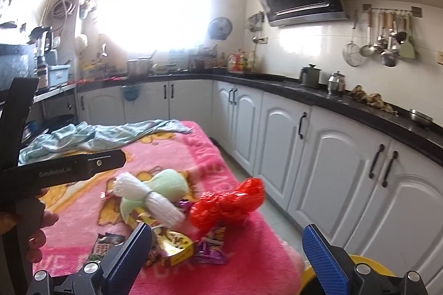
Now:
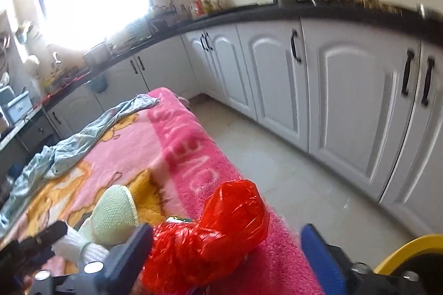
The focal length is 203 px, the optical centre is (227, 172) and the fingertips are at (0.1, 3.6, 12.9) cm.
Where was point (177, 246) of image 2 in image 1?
[221, 197]
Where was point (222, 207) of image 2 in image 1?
[249, 185]
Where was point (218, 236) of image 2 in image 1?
[245, 194]
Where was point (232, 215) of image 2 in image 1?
[251, 190]
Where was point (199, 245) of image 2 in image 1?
[234, 197]
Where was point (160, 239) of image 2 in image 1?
[212, 194]
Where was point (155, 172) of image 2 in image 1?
[192, 174]
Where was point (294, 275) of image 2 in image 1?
[268, 238]
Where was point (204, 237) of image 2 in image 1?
[237, 194]
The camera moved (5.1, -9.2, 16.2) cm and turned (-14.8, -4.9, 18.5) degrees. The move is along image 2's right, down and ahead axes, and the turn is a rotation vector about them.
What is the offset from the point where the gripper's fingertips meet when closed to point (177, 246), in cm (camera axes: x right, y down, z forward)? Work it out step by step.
Match in image 1: (221, 197)
Lens distortion: small
With the camera's turn undone = (221, 197) rotated by (14.8, 4.9, -18.5) degrees = (238, 143)
Parallax in y = 143 - 246 = -103 px
Pixels from centre = 143 - 172 = -29 px
Depth = (focal length * move down - pixels from centre * move ahead) / parallax = (203 * (-9.2) - (-29) * 16.2) / (-103) = (-1867.6 - (-469.8)) / (-103) = -1397.8 / (-103) = 13.6 cm
Right of the camera: about -3.6 cm
Down from the camera: about 5.4 cm
From the fingertips = (right, down, depth) - fingertips = (-3.6, 5.4, 13.6) - (0.1, 3.6, 12.9) = (-3.7, 1.8, 0.7) cm
Between the fingers? no
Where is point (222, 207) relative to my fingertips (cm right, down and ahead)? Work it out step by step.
Match in image 1: (249, 185)
Lens distortion: small
With the camera's turn undone = (249, 185) rotated by (14.8, 4.9, -18.5) degrees = (262, 122)
Parallax in y = 122 - 207 = -85 px
Pixels from centre = 122 - 172 = -50 px
Depth = (focal length * move down - pixels from centre * move ahead) / parallax = (203 * (-9.2) - (-50) * 16.2) / (-85) = (-1867.6 - (-810)) / (-85) = -1057.6 / (-85) = 12.4 cm
Right of the camera = (x - centre x) * depth / focal length = (222 - 227) * 12.4 / 203 = -0.3 cm
Down from the camera = (y - centre y) * depth / focal length = (207 - 172) * 12.4 / 203 = 2.1 cm
From the fingertips = (right, down, depth) - fingertips = (-0.3, 2.1, 12.4) - (0.1, 3.6, 12.9) = (-0.4, -1.5, -0.5) cm
Between the fingers? maybe
